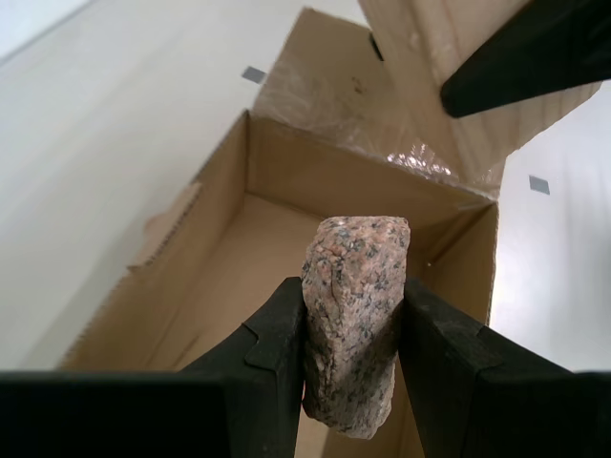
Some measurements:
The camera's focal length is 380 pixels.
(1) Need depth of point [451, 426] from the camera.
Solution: Its depth is about 67 millimeters.
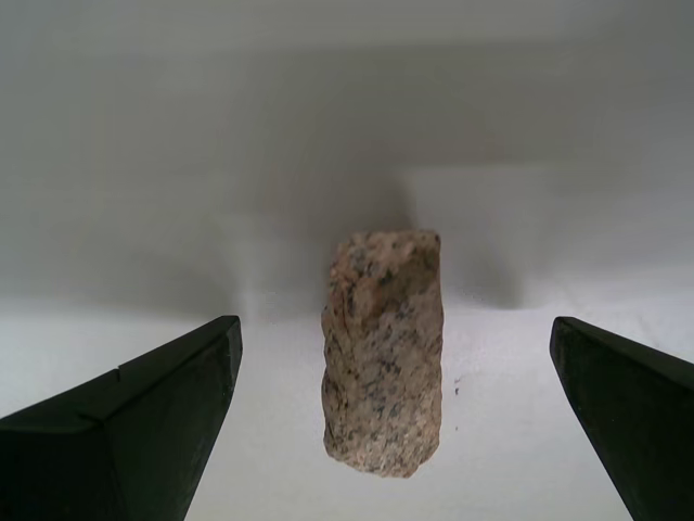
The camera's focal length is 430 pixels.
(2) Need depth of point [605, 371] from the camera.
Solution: Its depth is about 85 millimeters.
